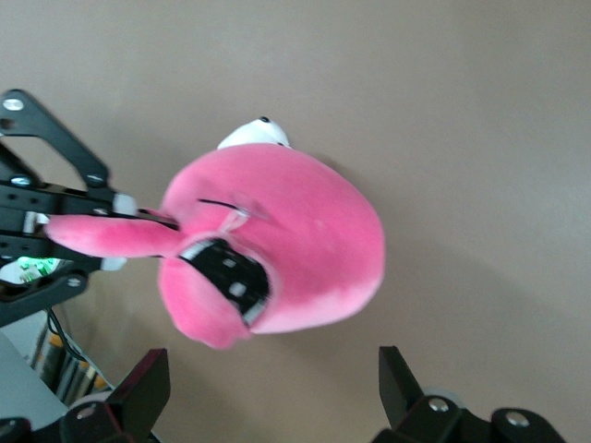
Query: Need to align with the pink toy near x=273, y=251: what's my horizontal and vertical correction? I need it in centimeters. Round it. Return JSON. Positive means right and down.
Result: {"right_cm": 0, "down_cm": -4}
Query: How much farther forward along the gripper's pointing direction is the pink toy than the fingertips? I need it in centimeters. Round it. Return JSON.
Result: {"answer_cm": 5}
